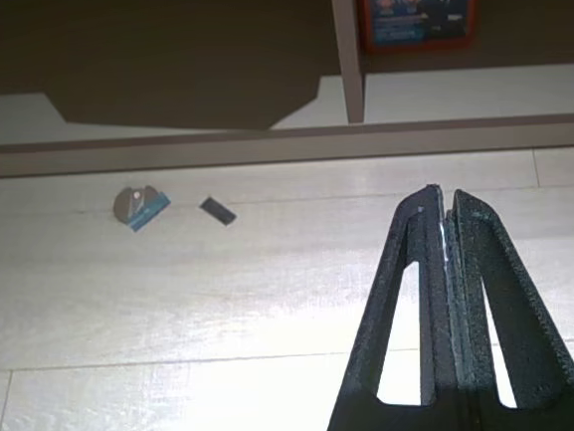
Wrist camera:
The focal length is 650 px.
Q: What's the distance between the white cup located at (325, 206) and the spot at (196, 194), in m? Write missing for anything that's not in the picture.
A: missing
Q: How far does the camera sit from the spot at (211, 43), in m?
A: It's 0.840 metres away.
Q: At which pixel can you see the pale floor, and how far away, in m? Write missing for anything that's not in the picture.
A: (47, 430), 0.730 metres
